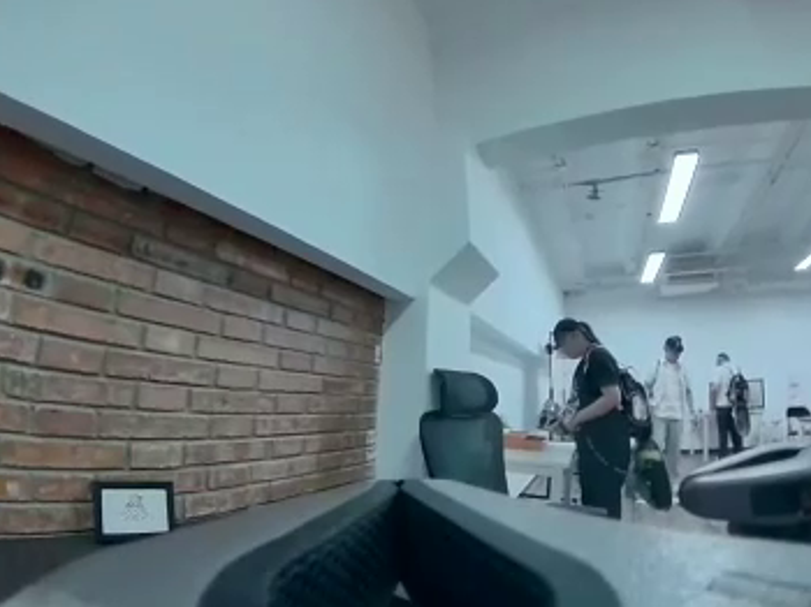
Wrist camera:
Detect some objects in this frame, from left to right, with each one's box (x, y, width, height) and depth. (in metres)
- white rectangular object: [95, 482, 79, 58], 0.484 m
- black office chair: [419, 371, 88, 122], 1.097 m
- white desk: [505, 440, 70, 60], 1.565 m

